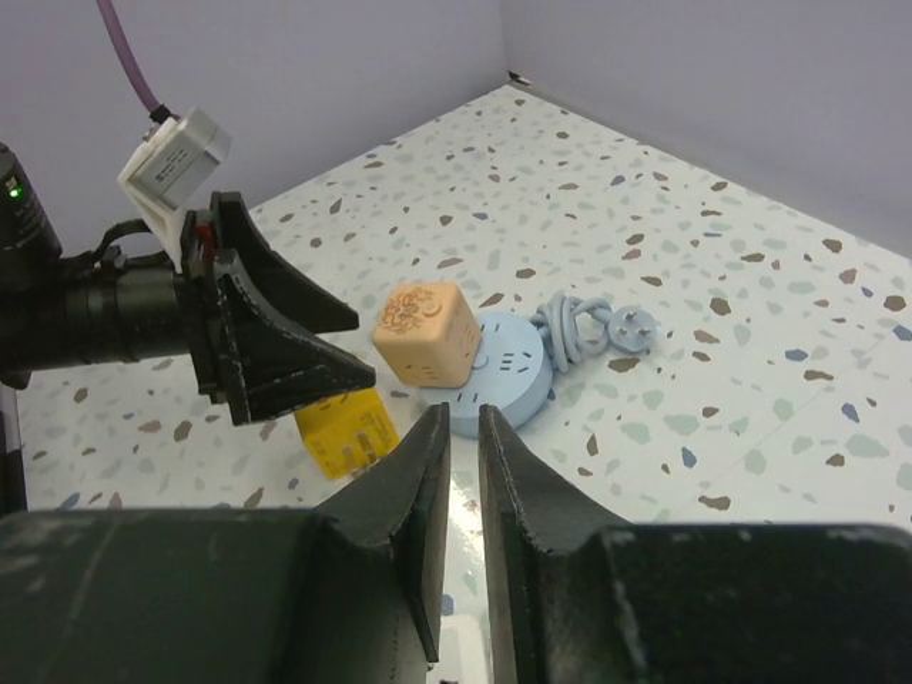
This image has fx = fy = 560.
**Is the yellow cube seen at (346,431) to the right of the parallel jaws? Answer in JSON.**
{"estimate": false}

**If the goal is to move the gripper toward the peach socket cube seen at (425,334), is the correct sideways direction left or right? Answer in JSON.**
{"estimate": "left"}

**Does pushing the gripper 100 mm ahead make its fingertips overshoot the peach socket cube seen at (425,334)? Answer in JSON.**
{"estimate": false}

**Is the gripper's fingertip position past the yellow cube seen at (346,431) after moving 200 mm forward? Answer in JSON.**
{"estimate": true}

